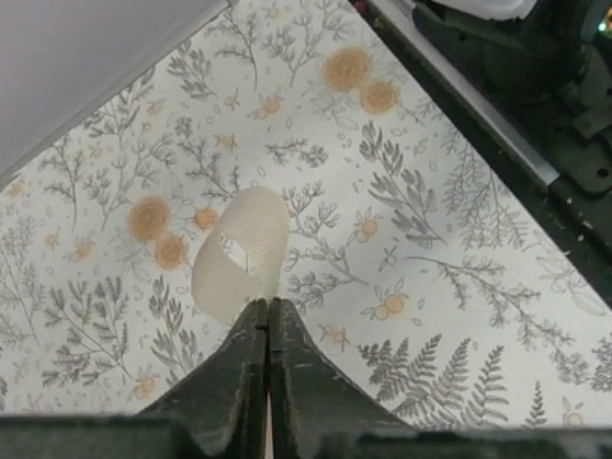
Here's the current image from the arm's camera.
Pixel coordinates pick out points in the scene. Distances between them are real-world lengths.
### I want to know how far the spot at pixel 302,160 is from the spot at pixel 61,284.
Roughly 23.4 centimetres

### Which has the larger depth value, the spot at pixel 21,46 or the spot at pixel 516,218?
The spot at pixel 21,46

### What is the depth value of the spot at pixel 207,180?
Roughly 48.2 centimetres

